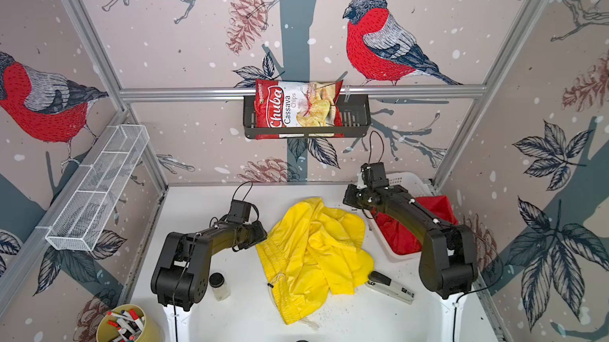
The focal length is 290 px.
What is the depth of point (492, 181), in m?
0.947
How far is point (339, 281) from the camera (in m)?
0.911
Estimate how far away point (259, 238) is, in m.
0.941
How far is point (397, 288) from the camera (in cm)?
89.0
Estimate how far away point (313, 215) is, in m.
1.058
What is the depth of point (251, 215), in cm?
112.9
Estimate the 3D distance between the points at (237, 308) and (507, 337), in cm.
83.1
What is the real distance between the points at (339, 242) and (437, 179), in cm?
60.6
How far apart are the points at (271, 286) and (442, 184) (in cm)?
88.1
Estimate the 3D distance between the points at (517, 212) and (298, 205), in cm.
67.2
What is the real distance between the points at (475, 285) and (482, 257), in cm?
11.4
